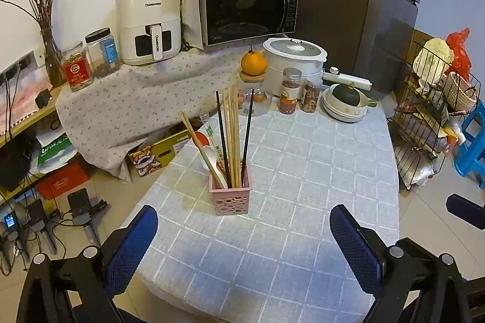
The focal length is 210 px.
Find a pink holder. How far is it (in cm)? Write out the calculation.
Pixel: (232, 201)
Edge pixels: (211, 198), (252, 188)
Size in pixels = sqrt((252 - 211)**2 + (198 - 188)**2) = 42 px
Actual size ~ 8.0 cm
Distance from the camera = focal length * actual size / size in pixels = 210 * 8.0 / 42 = 40.0 cm
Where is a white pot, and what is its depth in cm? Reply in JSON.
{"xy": [282, 52], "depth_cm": 65.7}
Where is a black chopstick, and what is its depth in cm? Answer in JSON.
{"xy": [226, 165], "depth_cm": 41.1}
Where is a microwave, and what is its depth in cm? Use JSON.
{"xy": [234, 8], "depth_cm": 63.7}
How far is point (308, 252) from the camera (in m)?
0.382
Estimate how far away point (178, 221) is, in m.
0.425
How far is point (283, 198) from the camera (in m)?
0.477
